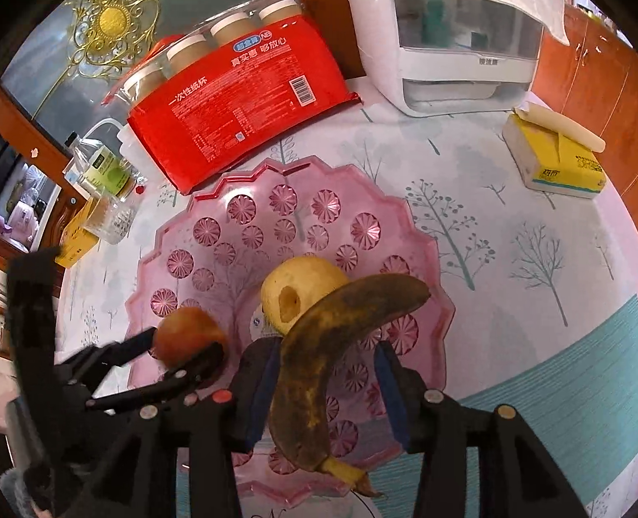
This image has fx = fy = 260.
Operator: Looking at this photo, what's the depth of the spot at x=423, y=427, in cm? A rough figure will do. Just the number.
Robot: 6
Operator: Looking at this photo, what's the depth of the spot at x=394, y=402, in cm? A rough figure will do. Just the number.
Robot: 7
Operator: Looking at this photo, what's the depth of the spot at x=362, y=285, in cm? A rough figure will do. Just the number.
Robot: 14
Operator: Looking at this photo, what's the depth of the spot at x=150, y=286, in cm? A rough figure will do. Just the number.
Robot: 22
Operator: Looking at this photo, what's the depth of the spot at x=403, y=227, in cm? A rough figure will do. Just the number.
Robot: 17
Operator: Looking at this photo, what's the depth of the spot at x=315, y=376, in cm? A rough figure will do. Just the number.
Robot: 13
